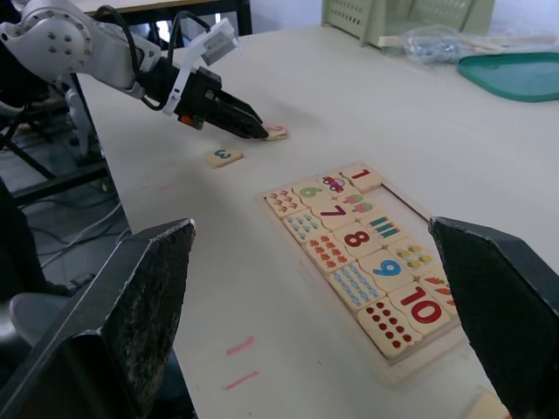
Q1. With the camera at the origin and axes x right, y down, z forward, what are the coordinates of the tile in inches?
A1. [2.8, 3.1, 8.8]

